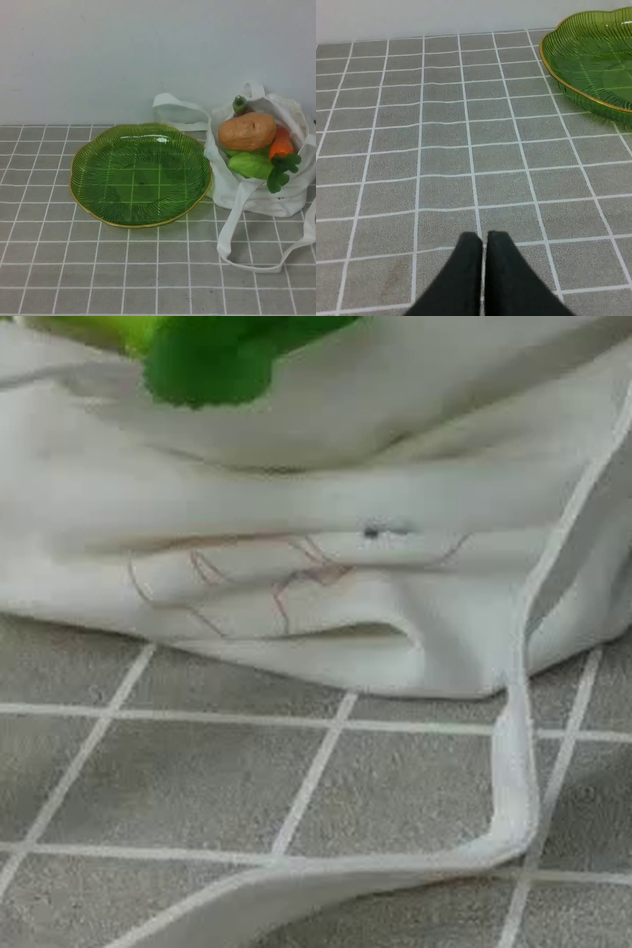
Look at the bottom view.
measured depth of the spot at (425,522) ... 403 millimeters
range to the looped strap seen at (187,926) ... 340 millimeters
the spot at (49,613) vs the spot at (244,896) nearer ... the spot at (244,896)
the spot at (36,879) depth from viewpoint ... 385 millimeters
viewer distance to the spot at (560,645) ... 398 millimeters
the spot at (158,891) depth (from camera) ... 376 millimeters
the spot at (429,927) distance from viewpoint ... 355 millimeters
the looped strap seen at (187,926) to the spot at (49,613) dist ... 114 millimeters
